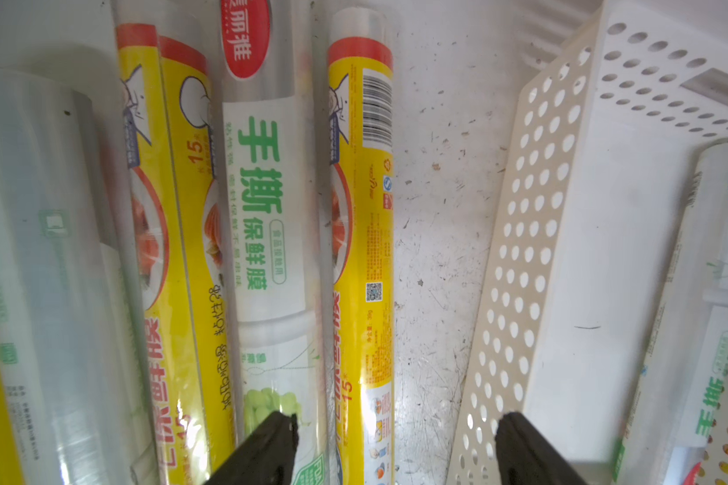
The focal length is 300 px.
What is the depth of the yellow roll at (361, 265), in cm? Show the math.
Real size ≈ 3.7 cm
Edges: (333, 265), (393, 265)
Size in the image = 393 − 333 = 60 px
Distance = focal length × real size ÷ size in the image = 300 × 3.7 ÷ 60 = 18.5 cm
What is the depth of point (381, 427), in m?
0.186
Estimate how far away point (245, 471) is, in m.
0.068
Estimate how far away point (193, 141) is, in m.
0.154
